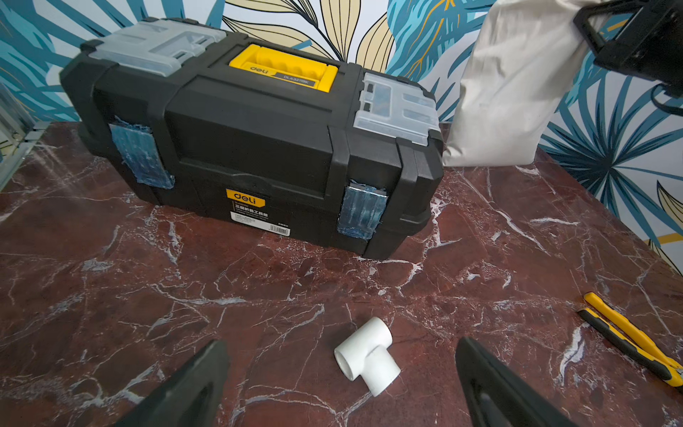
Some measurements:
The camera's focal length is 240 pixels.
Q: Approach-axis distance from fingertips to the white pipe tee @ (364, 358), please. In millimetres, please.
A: 99 mm more.
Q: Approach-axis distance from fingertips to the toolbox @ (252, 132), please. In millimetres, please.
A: 179 mm more.
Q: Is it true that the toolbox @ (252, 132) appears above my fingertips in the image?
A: Yes.
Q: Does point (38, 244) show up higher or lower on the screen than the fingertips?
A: Point (38, 244) is higher in the image.
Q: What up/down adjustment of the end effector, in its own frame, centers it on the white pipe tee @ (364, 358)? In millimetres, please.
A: Shift 156 mm down.
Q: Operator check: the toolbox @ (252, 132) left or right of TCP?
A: Left!
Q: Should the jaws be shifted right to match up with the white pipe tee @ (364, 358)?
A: yes
